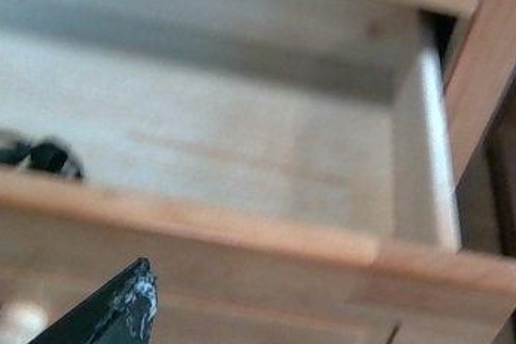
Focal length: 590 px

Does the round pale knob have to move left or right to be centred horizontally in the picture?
right

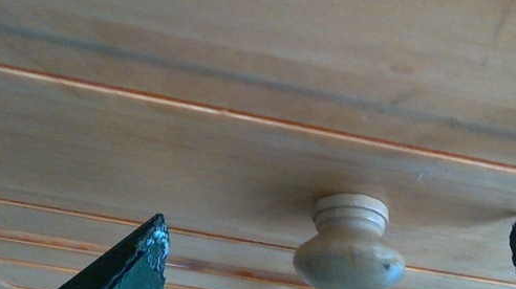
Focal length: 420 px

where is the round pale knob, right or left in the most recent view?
right

